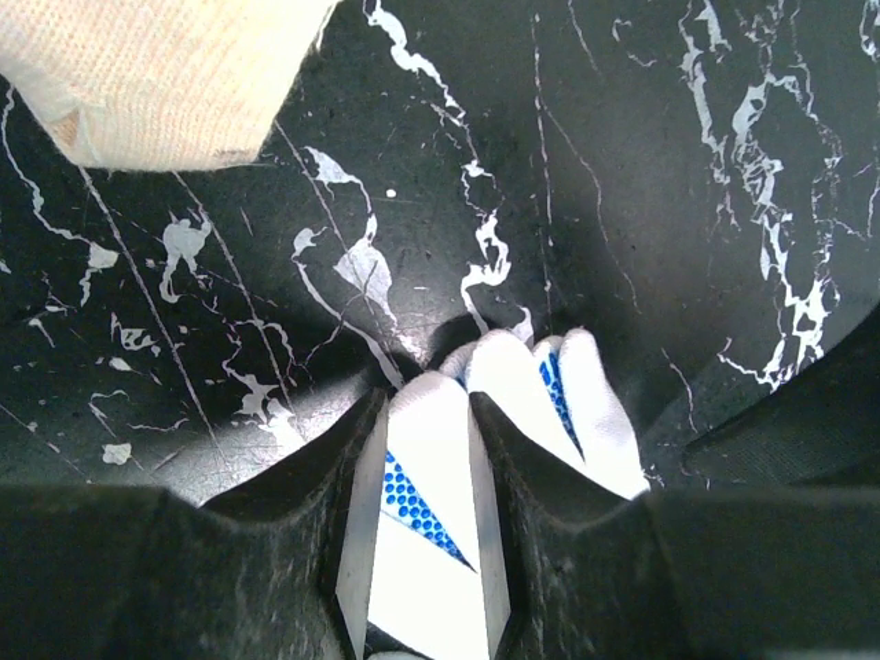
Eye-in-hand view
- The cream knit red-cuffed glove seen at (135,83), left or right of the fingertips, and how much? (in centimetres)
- The side-to-side move that centers the gripper on the cream knit red-cuffed glove seen at (135,83) is 5.0cm to the left.
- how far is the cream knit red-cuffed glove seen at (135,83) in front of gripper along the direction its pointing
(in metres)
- The fingertips would draw level with the cream knit red-cuffed glove seen at (135,83) after a forward move of 0.010m.
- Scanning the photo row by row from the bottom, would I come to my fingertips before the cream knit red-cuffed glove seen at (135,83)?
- Yes.
